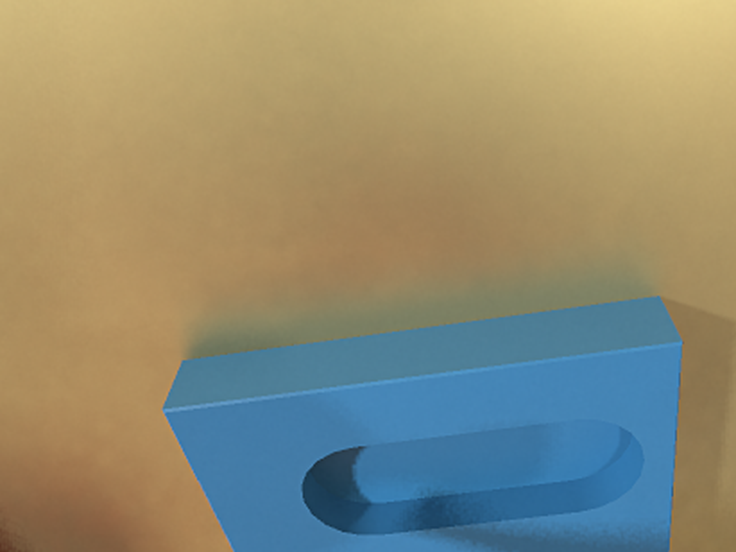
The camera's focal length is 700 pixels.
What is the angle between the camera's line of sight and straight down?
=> 33°
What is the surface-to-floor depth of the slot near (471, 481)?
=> 0.9 cm
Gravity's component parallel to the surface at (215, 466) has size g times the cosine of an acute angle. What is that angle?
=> 90°
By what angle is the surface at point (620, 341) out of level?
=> 88°
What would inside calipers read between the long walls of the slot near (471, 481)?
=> 2.8 cm
